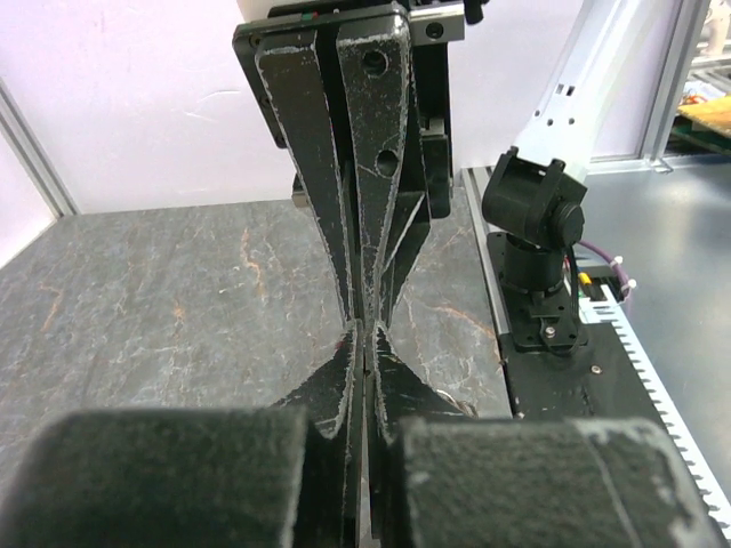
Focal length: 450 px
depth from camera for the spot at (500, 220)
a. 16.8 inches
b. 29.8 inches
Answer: a.
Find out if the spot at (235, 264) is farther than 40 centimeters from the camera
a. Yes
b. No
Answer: a.
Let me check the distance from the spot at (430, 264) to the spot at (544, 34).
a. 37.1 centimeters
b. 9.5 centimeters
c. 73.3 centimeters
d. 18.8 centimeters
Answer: a.
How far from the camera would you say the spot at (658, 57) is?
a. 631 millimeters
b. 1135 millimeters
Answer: a.
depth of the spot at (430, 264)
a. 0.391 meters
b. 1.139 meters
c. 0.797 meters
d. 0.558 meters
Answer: d.
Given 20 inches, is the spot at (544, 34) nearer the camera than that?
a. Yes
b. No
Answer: b.
